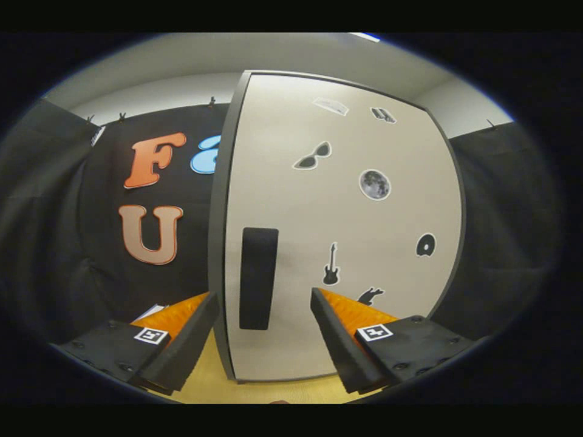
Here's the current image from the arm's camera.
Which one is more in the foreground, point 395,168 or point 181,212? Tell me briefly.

That would be point 395,168.

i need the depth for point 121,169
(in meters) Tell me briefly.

Approximately 0.716m.

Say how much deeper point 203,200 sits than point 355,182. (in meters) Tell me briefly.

My estimate is 0.523m.

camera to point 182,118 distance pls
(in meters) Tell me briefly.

Close to 0.829m.

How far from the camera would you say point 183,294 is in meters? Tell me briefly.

Its depth is about 0.712m.

